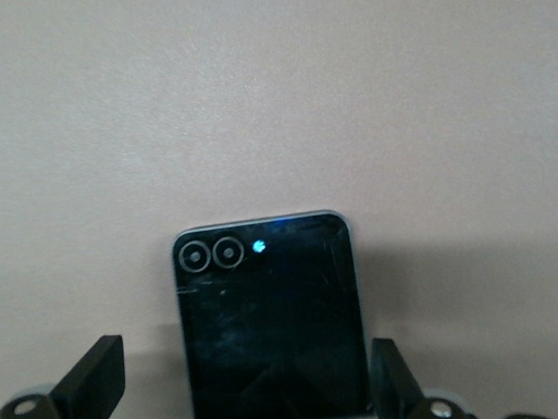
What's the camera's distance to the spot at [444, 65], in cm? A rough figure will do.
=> 18 cm
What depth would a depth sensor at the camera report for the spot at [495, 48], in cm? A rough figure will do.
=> 18 cm
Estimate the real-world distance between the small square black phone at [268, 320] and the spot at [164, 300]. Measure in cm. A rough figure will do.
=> 5 cm
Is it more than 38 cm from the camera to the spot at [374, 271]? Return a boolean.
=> false
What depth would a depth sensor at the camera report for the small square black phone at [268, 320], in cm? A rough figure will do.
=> 17 cm
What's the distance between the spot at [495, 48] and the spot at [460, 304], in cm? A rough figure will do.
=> 11 cm
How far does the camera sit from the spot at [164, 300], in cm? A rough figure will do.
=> 18 cm
